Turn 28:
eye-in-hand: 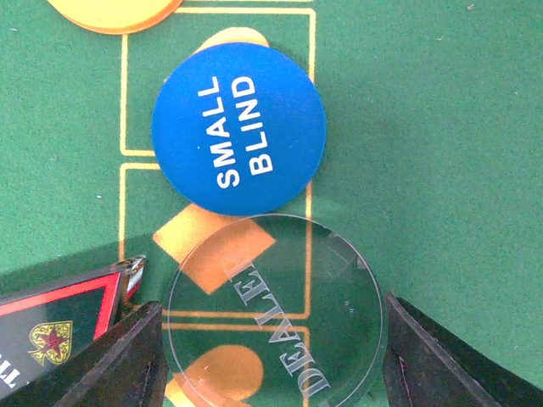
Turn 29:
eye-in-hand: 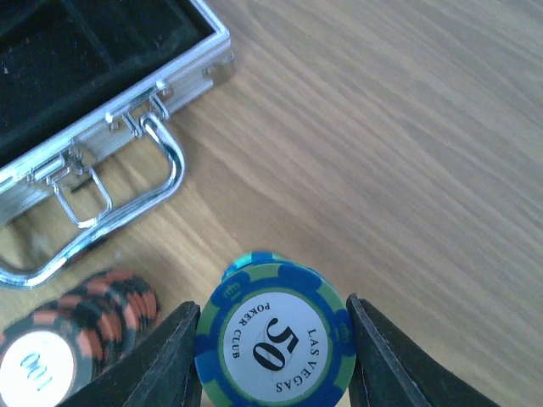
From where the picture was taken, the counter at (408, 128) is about 18.2 cm away.
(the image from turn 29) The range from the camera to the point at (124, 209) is 15.8 cm.
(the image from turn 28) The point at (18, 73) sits 9.6 cm from the camera.
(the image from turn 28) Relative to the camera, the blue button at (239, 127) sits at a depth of 9.1 cm.
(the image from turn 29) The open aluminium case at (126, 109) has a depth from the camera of 14.9 cm.
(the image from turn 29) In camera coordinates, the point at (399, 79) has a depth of 18.9 cm.
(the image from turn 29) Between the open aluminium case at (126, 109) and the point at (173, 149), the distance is 2.7 cm.
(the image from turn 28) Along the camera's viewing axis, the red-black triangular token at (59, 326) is 8.7 cm out.
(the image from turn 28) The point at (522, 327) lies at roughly 9.4 cm from the camera.
